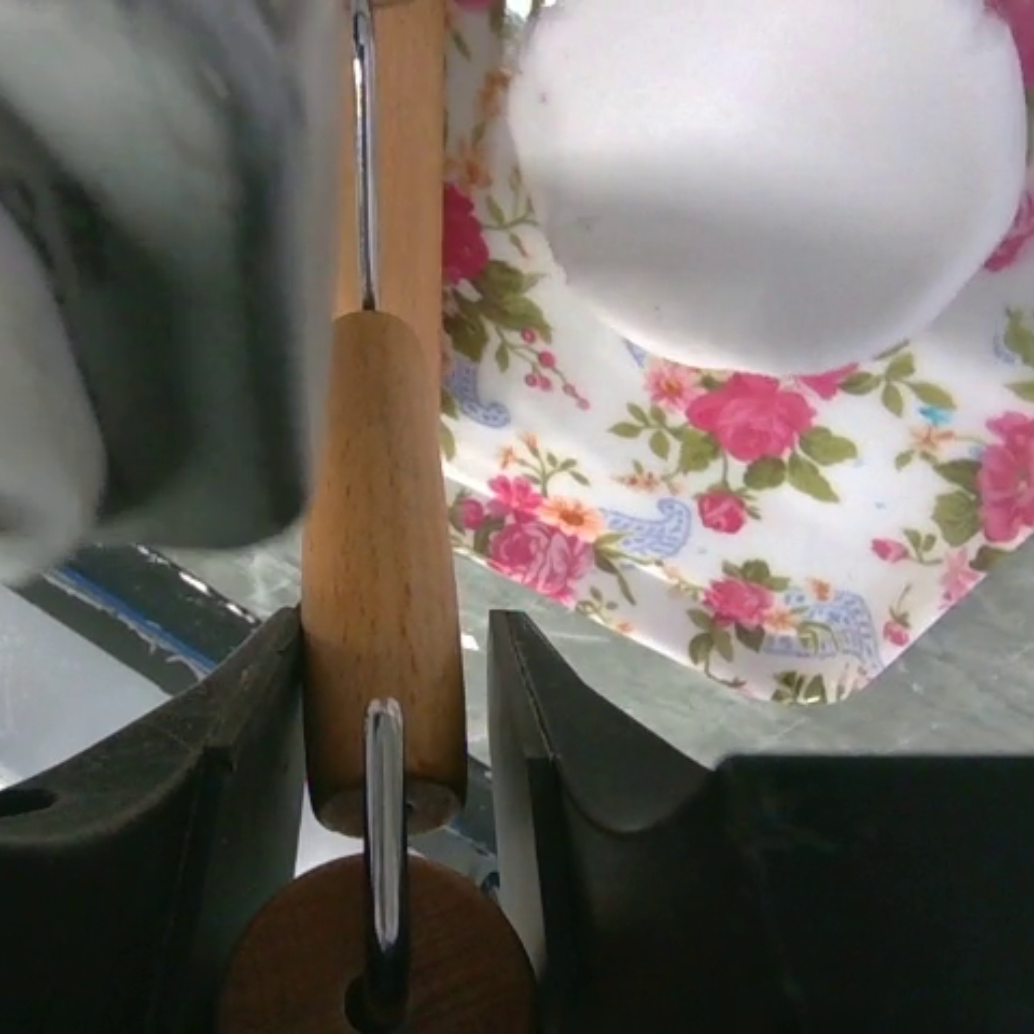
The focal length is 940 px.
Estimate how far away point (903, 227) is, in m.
0.151
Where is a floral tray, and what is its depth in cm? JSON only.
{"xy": [761, 518], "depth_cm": 22.2}
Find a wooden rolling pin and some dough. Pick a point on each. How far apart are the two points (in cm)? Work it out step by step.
Wooden rolling pin: at (380, 619), depth ≈ 13.3 cm
Dough: at (767, 141), depth ≈ 15.2 cm
Offset in the image plane ≈ 9.8 cm
Depth offset = 15.2 - 13.3 = 1.9 cm
Distance = sqrt(offset in the image plane^2 + depth offset^2) = sqrt(9.8^2 + 1.9^2) = 10.0 cm
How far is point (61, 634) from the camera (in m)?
0.492
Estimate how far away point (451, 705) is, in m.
0.129
